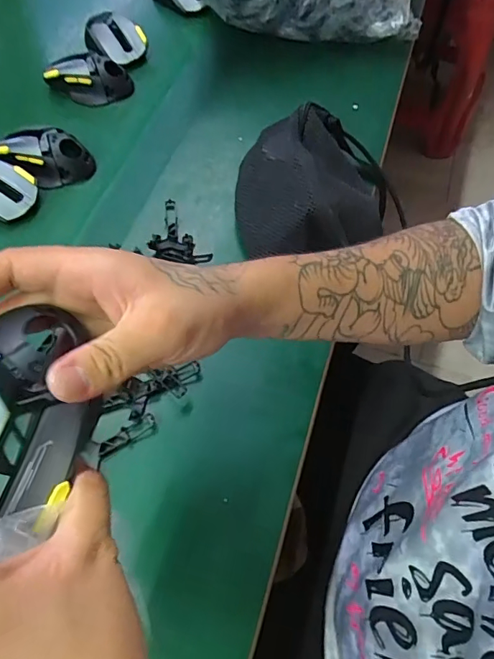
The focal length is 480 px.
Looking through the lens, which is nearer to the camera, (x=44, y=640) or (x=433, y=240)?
(x=44, y=640)

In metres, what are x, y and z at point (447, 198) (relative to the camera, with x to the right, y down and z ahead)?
(0.724, -0.473, 1.739)

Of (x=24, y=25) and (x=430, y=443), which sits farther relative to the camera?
(x=24, y=25)

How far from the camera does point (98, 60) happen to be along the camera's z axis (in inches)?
24.04

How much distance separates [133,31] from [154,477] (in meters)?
0.574

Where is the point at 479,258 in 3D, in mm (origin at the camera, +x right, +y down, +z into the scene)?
(169, -52, 350)

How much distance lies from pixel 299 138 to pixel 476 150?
136.5 centimetres

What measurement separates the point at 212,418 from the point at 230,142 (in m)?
0.357

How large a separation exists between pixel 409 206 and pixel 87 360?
173.1cm

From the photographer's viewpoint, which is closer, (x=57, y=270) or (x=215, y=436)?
(x=57, y=270)

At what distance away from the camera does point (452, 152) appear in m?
1.589

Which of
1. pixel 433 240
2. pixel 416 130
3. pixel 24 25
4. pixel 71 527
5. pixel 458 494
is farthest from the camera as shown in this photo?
pixel 416 130

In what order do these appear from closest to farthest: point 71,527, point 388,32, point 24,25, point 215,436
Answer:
point 71,527
point 215,436
point 388,32
point 24,25

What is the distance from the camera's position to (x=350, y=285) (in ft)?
1.049

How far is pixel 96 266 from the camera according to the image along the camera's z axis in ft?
0.807

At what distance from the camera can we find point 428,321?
1.174ft

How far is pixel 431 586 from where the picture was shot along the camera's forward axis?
0.306 m

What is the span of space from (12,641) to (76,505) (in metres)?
0.058

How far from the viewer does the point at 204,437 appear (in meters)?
0.444

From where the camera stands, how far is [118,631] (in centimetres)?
19.8

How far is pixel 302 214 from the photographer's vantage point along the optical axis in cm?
46.7

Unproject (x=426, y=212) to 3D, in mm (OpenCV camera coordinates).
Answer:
(658, -431, 1771)
